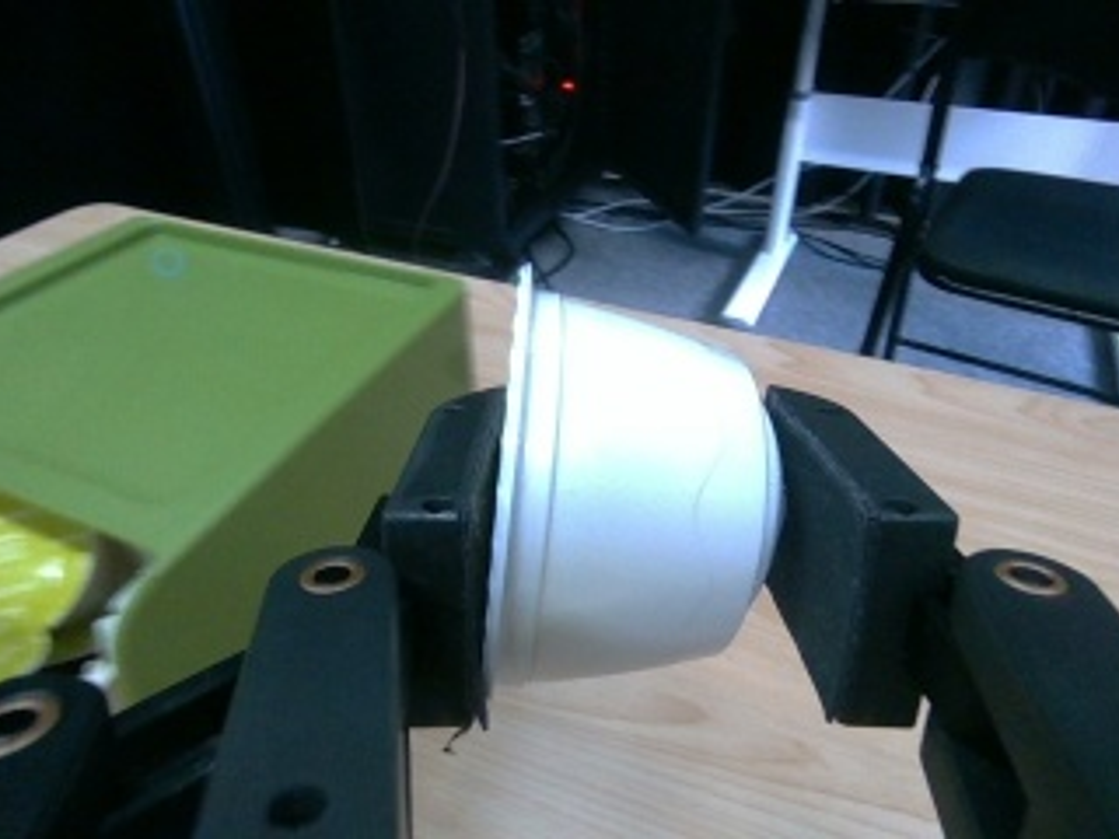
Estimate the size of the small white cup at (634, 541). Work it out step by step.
Actual size ≈ 4.1 cm
Edge pixels: (622, 671), (655, 326)
Size in the image = √((655 - 622)² + (671 - 326)²) = 347 px
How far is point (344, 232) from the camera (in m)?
1.704
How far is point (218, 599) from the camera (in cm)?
15.6
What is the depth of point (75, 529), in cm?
22.4
